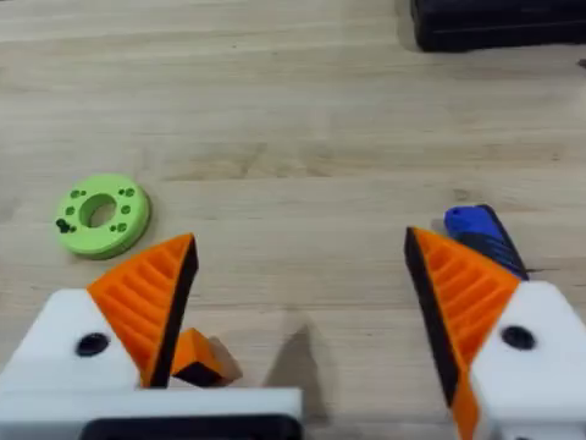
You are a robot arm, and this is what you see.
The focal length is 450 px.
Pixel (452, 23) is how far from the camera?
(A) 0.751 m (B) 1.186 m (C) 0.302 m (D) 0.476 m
(D)
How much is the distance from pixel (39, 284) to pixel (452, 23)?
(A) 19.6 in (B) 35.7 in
(A)
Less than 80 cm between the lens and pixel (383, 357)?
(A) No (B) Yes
(B)
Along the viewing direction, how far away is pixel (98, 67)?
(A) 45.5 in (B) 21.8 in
(B)
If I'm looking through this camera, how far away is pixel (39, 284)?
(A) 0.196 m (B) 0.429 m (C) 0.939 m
(B)
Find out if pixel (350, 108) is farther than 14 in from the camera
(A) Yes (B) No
(A)
